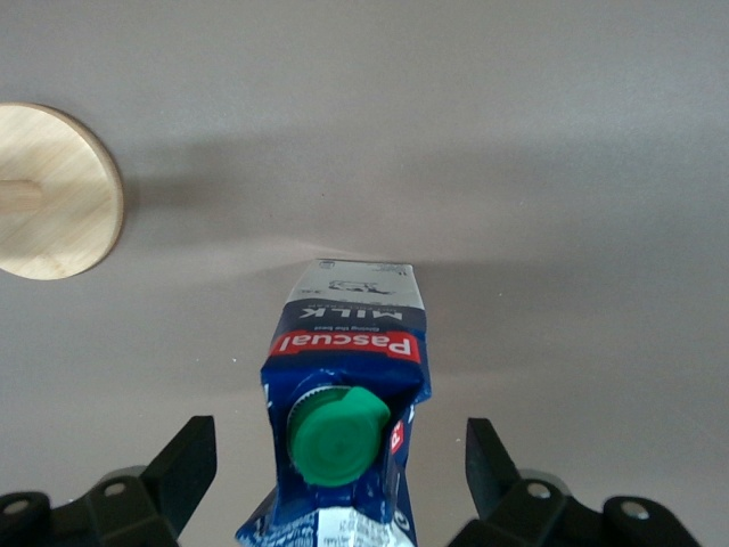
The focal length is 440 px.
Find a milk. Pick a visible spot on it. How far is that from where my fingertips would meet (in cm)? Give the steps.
Where the fingertips would meet: at (340, 445), depth ≈ 16.4 cm
Milk: at (347, 426), depth ≈ 13.7 cm
Forward = object depth - fingertip depth = 13.7 - 16.4 = -2.7 cm
Right of the fingertips ≈ 0.4 cm
Down from the fingertips ≈ -1.6 cm
Straight-line distance = sqrt(forward^2 + right^2 + down^2) = sqrt((-2.7)^2 + 0.4^2 + (-1.6)^2) = 3.2 cm
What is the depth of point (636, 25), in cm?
28.4
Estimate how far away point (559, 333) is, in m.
0.34
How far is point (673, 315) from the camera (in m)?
0.33
